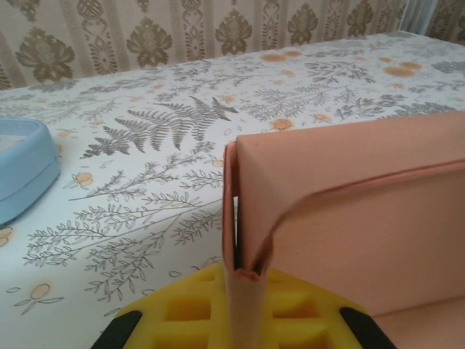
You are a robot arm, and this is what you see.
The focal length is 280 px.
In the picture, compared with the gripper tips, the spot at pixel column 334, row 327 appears lower.
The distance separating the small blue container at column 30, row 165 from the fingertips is 0.164 metres.
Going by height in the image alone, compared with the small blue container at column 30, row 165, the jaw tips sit lower.
